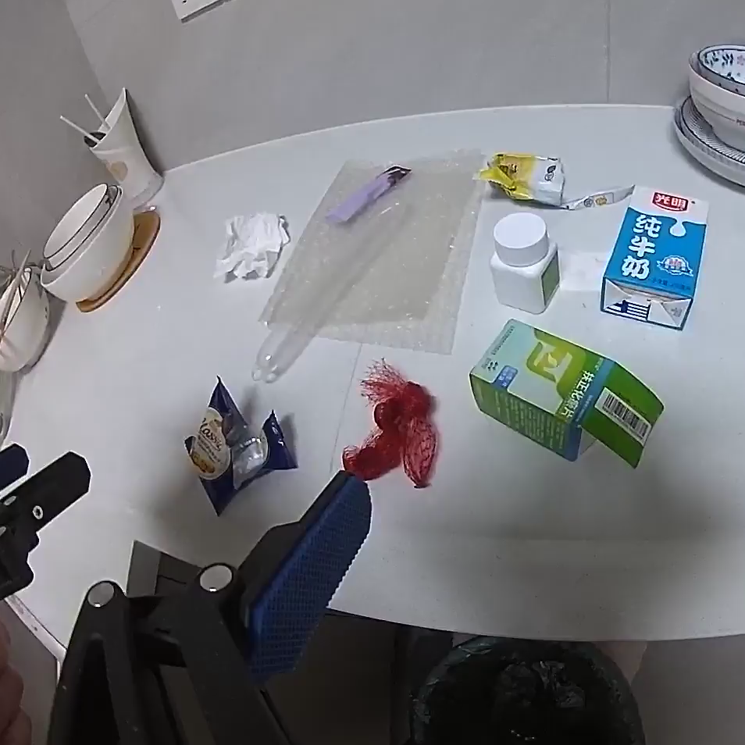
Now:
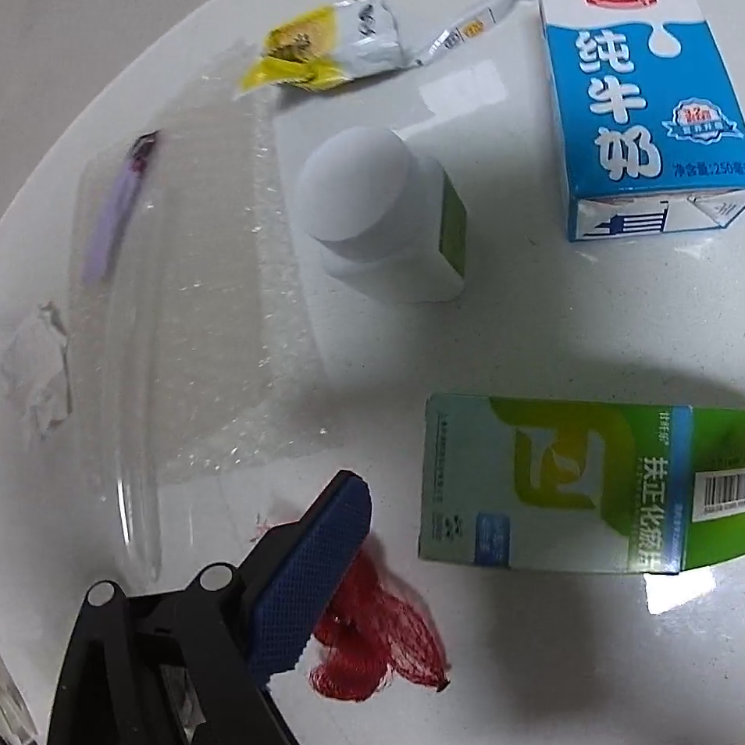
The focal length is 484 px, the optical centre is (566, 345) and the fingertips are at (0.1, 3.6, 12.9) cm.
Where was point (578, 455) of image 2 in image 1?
[558, 359]
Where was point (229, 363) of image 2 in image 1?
[405, 296]
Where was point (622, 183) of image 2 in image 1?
[626, 277]
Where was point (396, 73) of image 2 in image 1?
[554, 207]
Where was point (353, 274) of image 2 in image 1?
[499, 271]
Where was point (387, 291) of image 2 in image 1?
[508, 297]
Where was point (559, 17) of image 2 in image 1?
[635, 205]
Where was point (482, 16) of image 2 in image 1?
[607, 195]
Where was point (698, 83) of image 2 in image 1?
[684, 250]
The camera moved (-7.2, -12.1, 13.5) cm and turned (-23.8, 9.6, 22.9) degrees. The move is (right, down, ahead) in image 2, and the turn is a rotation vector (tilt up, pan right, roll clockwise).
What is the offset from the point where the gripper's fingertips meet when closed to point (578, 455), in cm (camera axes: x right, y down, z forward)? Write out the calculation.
Match in image 1: (558, 359)
Lens distortion: small
Corrected for the turn = (558, 359) rotated by (23.8, -9.6, -22.9) degrees = (437, 172)
Parallax in y = 172 - 455 = -283 px
Pixels from centre = 172 - 345 = -173 px
Depth = (focal length * move down - pixels from centre * move ahead) / parallax = (484 * (-12.1) - (-173) * 13.5) / (-283) = (-5856.4 - (-2335.5)) / (-283) = -3520.9 / (-283) = 12.4 cm
Right of the camera = (x - centre x) * depth / focal length = (578 - 566) * 12.4 / 484 = 0.3 cm
Down from the camera = (y - centre y) * depth / focal length = (455 - 345) * 12.4 / 484 = 2.8 cm
Offset = (right, down, depth) - fingertips = (0.3, 2.8, 12.4) - (0.1, 3.6, 12.9) = (0.2, -0.8, -0.5) cm
Would closing now pinch that exact spot? yes
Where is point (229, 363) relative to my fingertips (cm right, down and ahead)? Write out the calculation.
Match in image 1: (405, 296)
Lens distortion: large, but it has little effect on this depth
Corrected for the turn = (405, 296) rotated by (23.8, -9.6, -22.9) degrees = (232, 167)
Parallax in y = 167 - 363 = -196 px
Pixels from centre = 167 - 345 = -178 px
Depth = (focal length * move down - pixels from centre * move ahead) / parallax = (484 * (-12.1) - (-178) * 13.5) / (-196) = (-5856.4 - (-2403)) / (-196) = -3453.4 / (-196) = 17.6 cm
Right of the camera ≈ -14.9 cm
Down from the camera ≈ 0.8 cm
Offset = (right, down, depth) - fingertips = (-14.9, 0.8, 17.6) - (0.1, 3.6, 12.9) = (-15.0, -2.8, 4.7) cm
Would closing now pinch that exact spot? no
